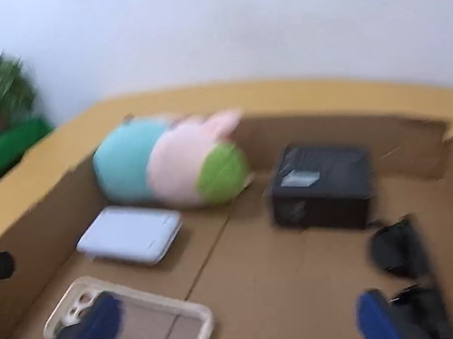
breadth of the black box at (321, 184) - 9.6 centimetres
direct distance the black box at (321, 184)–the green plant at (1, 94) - 114.5 centimetres
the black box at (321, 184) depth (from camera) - 28.0 centimetres
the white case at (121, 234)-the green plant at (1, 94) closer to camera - The white case
